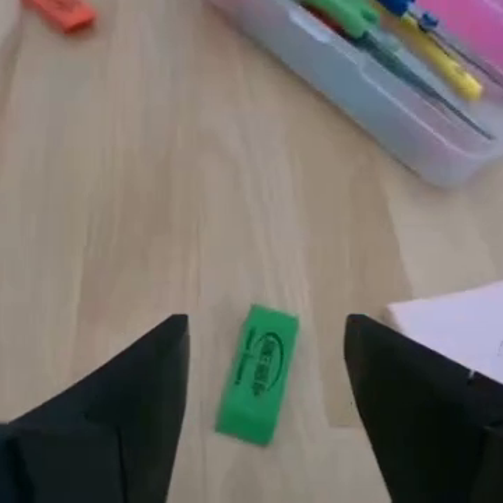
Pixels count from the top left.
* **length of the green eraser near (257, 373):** 1.9 inches
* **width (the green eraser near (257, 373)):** 0.8 inches
